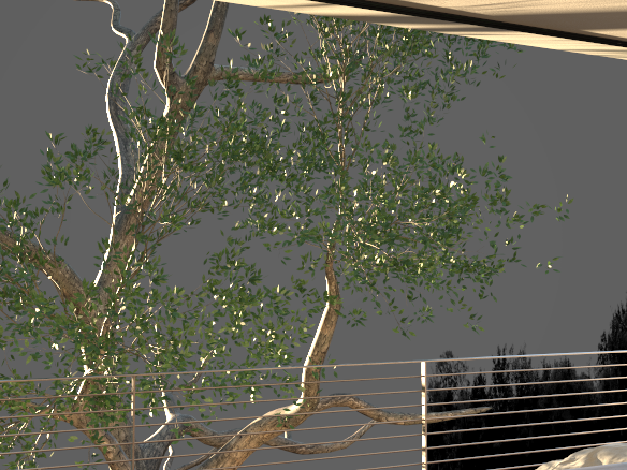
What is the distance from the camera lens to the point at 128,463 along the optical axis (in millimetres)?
11106

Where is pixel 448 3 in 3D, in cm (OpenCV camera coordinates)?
(59, -102, 414)

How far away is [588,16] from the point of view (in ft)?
13.6

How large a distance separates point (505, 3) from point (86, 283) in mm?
4078

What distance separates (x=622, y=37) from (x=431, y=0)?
1208 millimetres

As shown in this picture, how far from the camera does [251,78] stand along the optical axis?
12.9 m

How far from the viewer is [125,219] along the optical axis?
1304cm

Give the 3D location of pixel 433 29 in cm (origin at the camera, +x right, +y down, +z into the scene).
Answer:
(66, -113, 516)

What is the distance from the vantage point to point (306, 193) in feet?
29.8

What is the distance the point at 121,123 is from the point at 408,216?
24.0 feet

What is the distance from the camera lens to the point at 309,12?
16.1 feet

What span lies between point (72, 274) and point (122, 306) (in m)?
4.40

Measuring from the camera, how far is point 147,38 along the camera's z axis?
601 inches

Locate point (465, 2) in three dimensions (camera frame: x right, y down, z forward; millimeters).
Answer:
(661, -1012, 4070)

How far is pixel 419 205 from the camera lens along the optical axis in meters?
7.91

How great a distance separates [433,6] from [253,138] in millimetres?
4174

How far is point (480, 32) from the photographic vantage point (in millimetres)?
5084

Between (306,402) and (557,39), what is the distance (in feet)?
23.1
